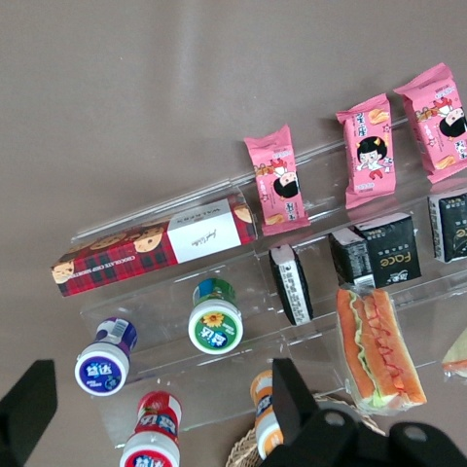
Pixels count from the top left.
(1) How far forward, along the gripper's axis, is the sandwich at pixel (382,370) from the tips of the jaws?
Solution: 5.5 in from the fingertips.
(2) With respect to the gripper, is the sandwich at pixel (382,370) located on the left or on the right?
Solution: The answer is right.
